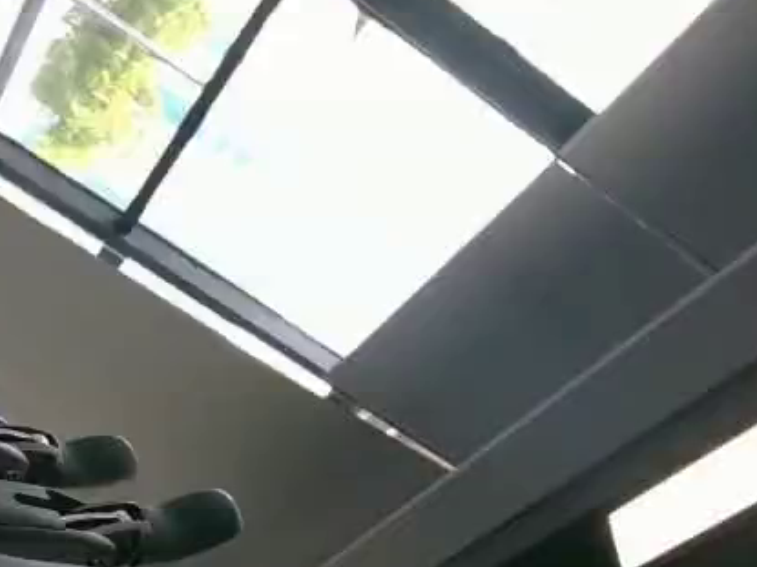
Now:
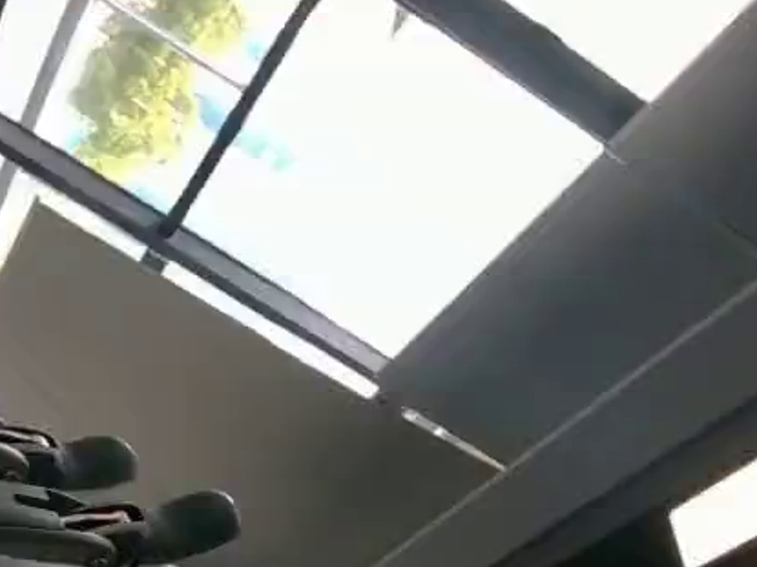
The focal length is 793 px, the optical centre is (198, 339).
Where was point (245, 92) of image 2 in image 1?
[205, 88]
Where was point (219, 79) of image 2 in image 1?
[180, 75]
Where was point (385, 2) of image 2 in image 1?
[346, 4]
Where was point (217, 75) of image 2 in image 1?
[179, 71]
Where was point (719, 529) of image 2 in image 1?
[656, 531]
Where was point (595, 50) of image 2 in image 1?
[549, 58]
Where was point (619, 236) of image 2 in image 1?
[568, 241]
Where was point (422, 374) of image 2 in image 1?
[373, 374]
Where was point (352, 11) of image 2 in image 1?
[314, 12]
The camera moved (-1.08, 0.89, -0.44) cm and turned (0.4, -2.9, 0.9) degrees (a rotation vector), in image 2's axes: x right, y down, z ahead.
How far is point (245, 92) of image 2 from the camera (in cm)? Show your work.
Match in image 1: (205, 88)
Lens distortion: small
Without the rotation = (205, 88) rotated by (-0.4, 2.9, -0.9) degrees = (241, 93)
Parallax in x = 241 - 245 = -4 px, too small to triangulate
Depth by eye ~ 255.9 cm
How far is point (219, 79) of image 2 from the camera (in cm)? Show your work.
Match in image 1: (180, 75)
Lens distortion: small
Without the rotation = (180, 75) rotated by (-0.4, 2.9, -0.9) degrees = (216, 81)
Parallax in x = 216 - 219 = -3 px, too small to triangulate
Depth by eye ~ 256.6 cm
